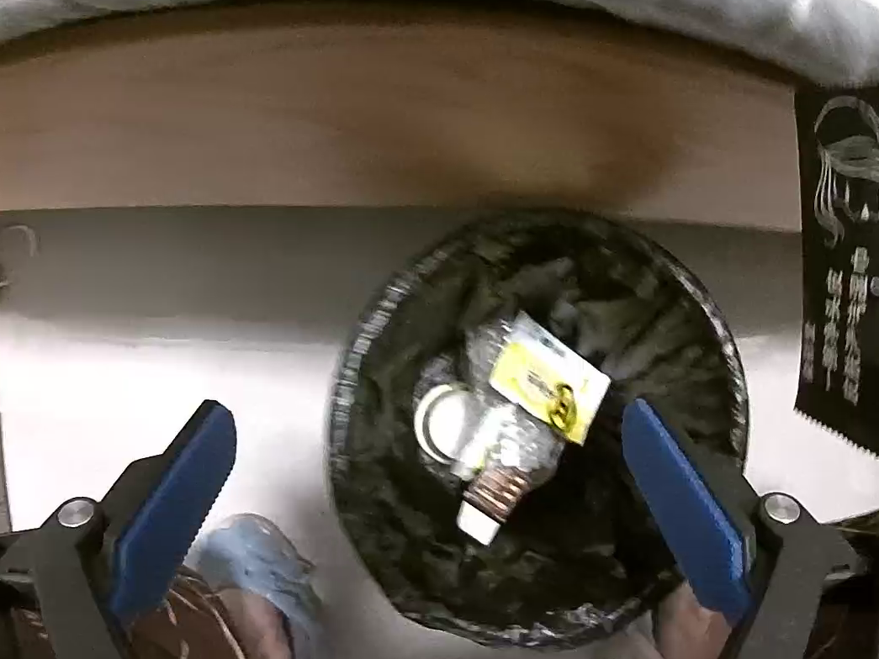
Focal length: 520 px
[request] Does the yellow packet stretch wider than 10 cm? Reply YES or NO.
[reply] NO
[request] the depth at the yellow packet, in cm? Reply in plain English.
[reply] The depth is 41.5 cm.
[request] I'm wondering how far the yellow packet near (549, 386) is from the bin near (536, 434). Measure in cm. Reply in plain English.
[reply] Just about 4.4 cm.
